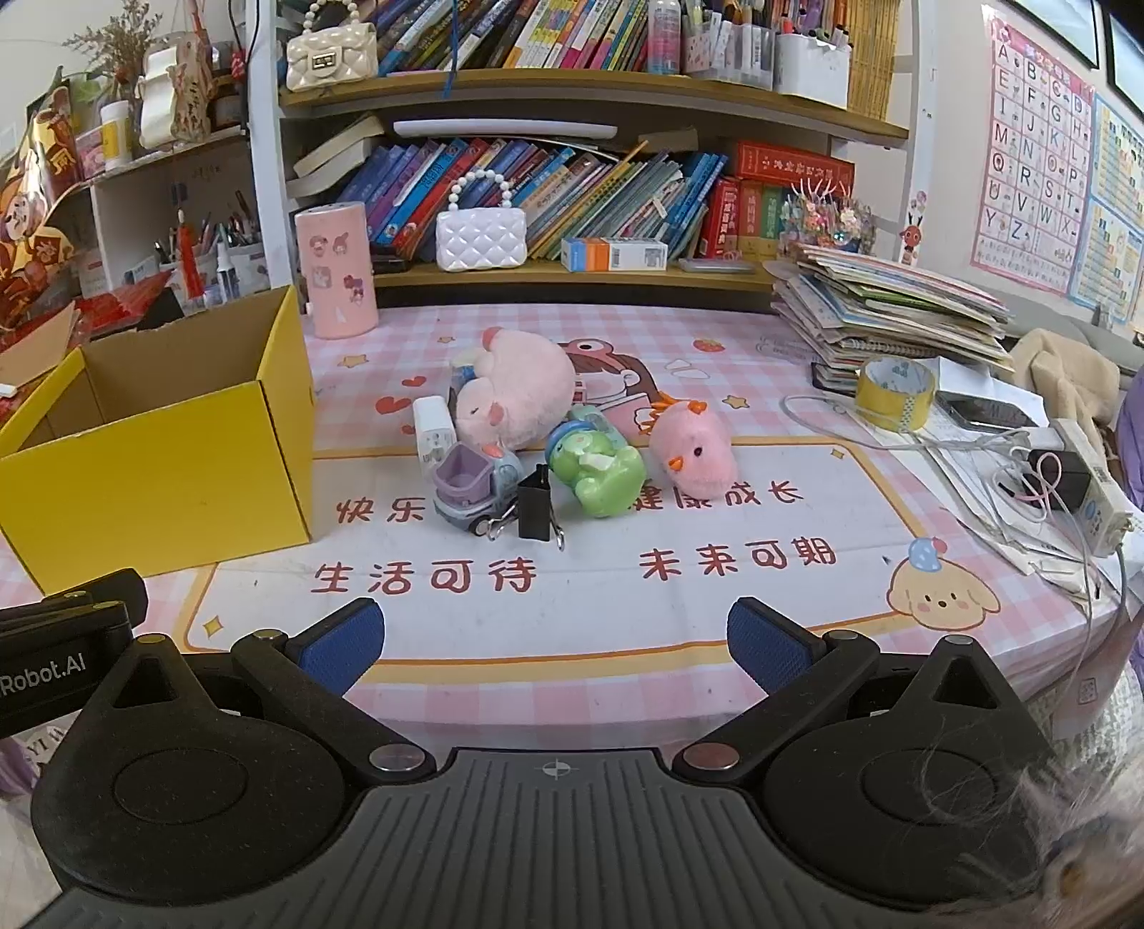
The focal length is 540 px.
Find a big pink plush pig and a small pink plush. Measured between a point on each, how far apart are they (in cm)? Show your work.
Big pink plush pig: at (518, 389), depth ≈ 37.7 cm
Small pink plush: at (693, 446), depth ≈ 34.8 cm
Offset across the image ≈ 12.5 cm
Depth offset = 37.7 - 34.8 = 2.9 cm
Distance = √(offset across the image² + depth offset²) = √(12.5² + 2.9²) = 12.8 cm
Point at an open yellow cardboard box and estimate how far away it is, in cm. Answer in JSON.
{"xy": [158, 472], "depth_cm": 24.8}
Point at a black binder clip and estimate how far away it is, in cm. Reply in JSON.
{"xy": [535, 504], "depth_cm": 31.7}
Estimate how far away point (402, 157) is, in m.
0.652
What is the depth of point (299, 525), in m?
0.309
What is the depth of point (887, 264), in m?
0.524
